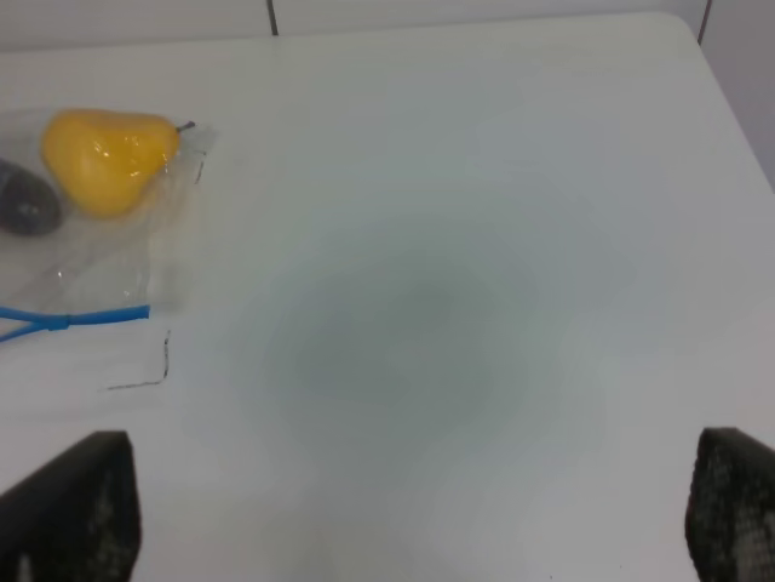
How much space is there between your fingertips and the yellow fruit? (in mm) 441 mm
